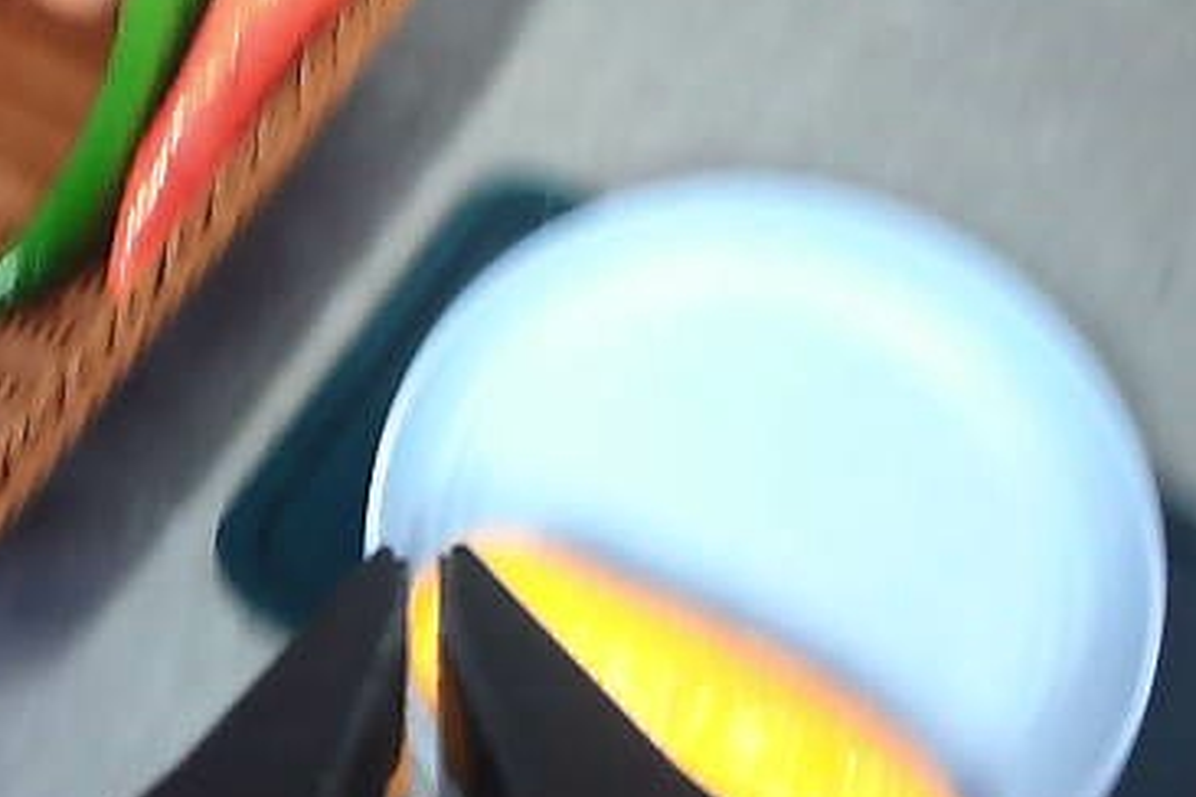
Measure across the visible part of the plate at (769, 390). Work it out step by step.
Real size ≈ 20.0 cm
Edge pixels: (498, 265), (1131, 733)
Size in pixels = sqrt((1131 - 498)^2 + (733 - 265)^2) = 787 px
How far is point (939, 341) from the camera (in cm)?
41.3
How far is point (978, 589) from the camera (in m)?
0.386
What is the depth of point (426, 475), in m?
0.416
